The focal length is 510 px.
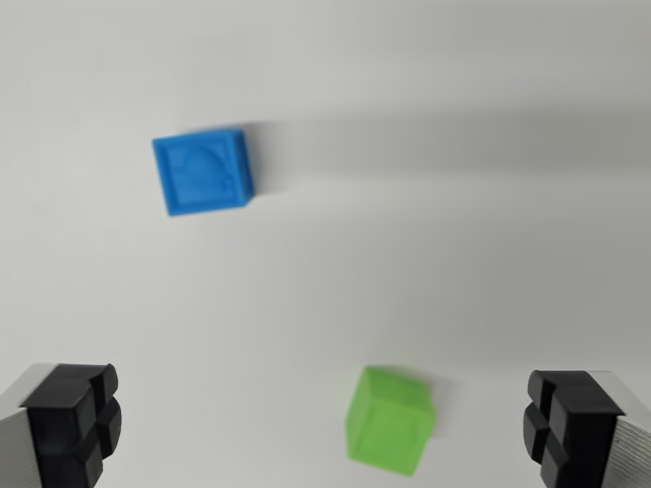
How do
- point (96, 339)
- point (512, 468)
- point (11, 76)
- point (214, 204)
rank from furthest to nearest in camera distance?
point (512, 468), point (96, 339), point (11, 76), point (214, 204)

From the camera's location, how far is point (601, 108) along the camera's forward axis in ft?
1.300

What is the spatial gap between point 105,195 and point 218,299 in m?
0.120

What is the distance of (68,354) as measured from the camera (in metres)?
0.432

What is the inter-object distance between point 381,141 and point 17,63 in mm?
278

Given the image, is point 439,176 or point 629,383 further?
point 629,383

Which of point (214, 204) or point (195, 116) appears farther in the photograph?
point (195, 116)

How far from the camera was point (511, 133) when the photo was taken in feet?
1.311

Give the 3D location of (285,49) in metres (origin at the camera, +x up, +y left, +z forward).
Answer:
(0.147, 0.036, 0.386)

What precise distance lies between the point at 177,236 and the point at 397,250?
17.7cm

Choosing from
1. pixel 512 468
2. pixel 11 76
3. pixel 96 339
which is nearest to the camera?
pixel 11 76

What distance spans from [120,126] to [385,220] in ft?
0.710

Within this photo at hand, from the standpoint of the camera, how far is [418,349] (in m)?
0.435

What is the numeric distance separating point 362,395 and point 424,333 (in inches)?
2.87

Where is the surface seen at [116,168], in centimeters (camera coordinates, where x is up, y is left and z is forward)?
(6.0, 16.8, 40.2)

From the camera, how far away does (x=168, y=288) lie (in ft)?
1.383

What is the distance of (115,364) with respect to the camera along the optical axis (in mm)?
433

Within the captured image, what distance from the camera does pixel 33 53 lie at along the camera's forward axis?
384mm

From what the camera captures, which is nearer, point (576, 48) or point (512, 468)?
point (576, 48)

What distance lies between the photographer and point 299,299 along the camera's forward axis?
1.393 feet

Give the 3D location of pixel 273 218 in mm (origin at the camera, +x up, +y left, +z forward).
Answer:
(22, 48, 411)

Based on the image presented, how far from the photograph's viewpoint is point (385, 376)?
16.95 inches
